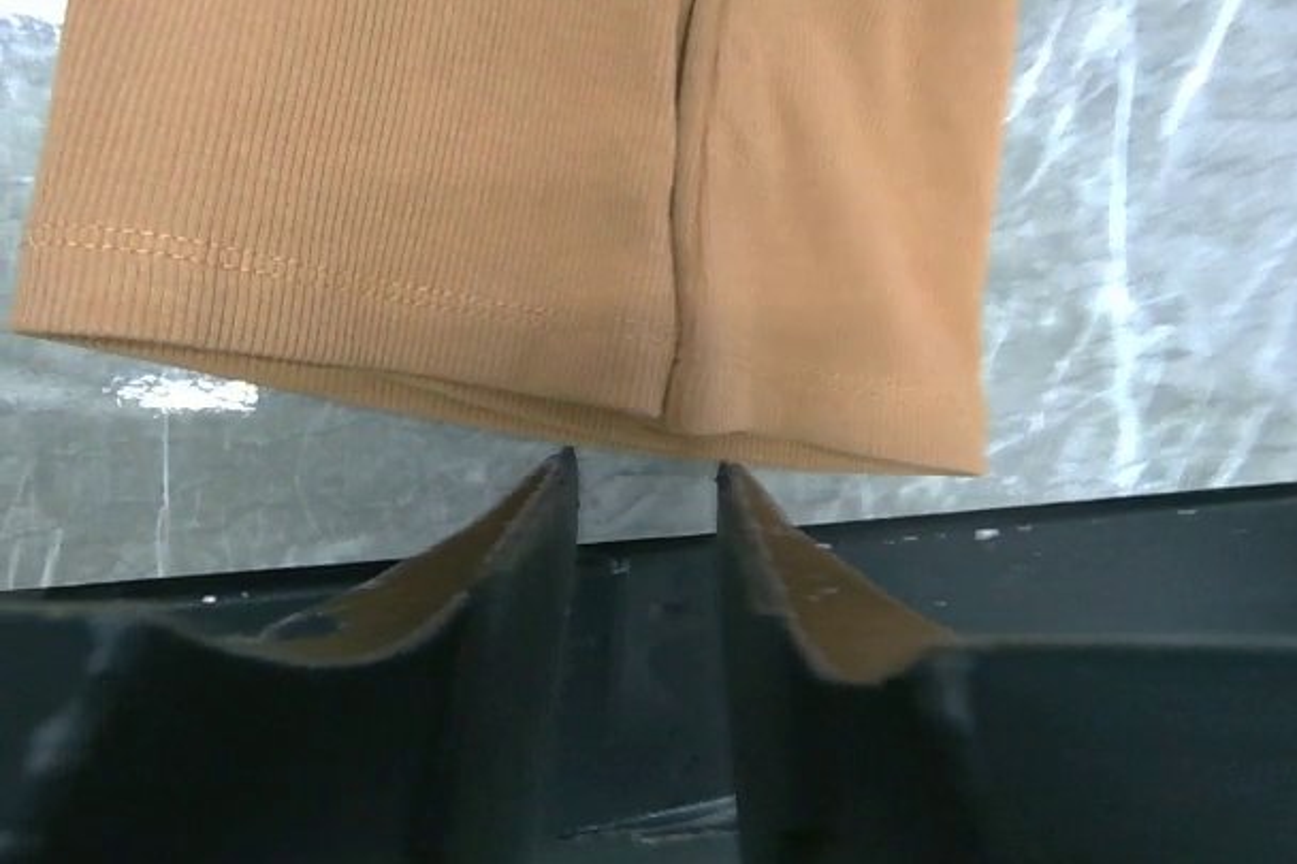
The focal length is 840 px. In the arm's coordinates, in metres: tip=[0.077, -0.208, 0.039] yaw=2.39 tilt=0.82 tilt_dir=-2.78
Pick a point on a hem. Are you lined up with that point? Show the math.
Hem: at (532, 374)
Going straight down, the gripper lands at: (594, 442)
Offset right in the picture ≈ -0.015 m
Offset up in the picture ≈ 0.016 m
Picture right, in the arm's axes = (cos(yaw), sin(yaw)) = (cos(2.39), sin(2.39)) = (-0.731, 0.683)
Picture up, in the arm's axes = (-sin(yaw), cos(yaw)) = (-0.683, -0.731)
Move = offset right * picture right + offset up * picture up = -0.015 * (-0.731, 0.683) + 0.016 * (-0.683, -0.731) = (0.000, -0.022) m
Goal = tip + move = (0.077, -0.208) + (0.000, -0.022) = (0.077, -0.230) m
Length of the move = sqrt(0.000^2 + (-0.022)^2) = 0.022 m
Lined up (within 0.02 m)? 0.022 >= 0.02, so no
